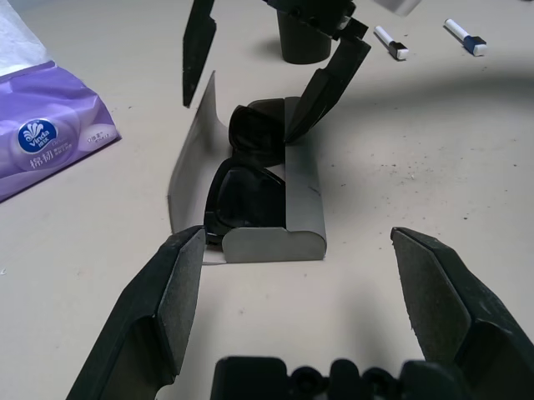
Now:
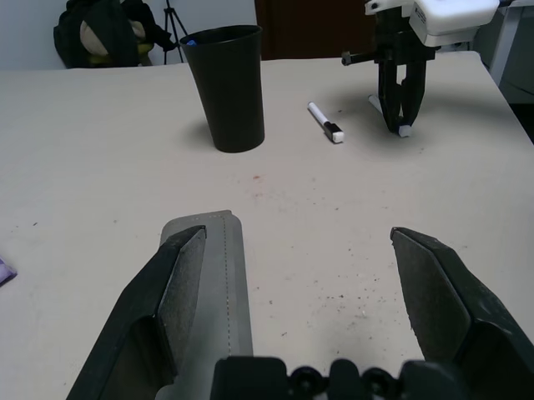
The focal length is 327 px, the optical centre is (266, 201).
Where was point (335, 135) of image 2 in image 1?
[399, 52]
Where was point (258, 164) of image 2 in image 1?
hidden
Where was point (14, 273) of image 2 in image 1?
[119, 136]
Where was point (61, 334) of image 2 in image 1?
[163, 175]
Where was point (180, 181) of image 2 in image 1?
[252, 82]
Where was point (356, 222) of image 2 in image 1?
[413, 118]
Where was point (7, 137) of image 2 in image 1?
[94, 46]
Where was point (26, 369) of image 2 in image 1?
[140, 192]
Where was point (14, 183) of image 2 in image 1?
[107, 79]
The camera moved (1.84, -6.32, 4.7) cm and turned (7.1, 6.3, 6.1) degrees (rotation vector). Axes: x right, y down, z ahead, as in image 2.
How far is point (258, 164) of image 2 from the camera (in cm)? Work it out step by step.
Match in image 1: hidden, so can't triangulate
Depth by eye ≈ 33.5 cm
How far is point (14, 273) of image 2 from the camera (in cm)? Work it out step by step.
Match in image 1: (119, 136)
Lens distortion: small
Without the rotation = (119, 136) rotated by (-7.1, -6.3, -6.1) degrees = (72, 193)
Shift in y = 193 − 273 = -80 px
Pixels from centre = 193 − 201 = -8 px
Depth = (focal length × move down − pixels from centre × move ahead) ÷ shift = (327 × (-6.32) − (-8) × 4.7) ÷ (-80) = (-2066.64 − (-37.6)) ÷ (-80) = -2029.04 ÷ (-80) = 25.4 cm
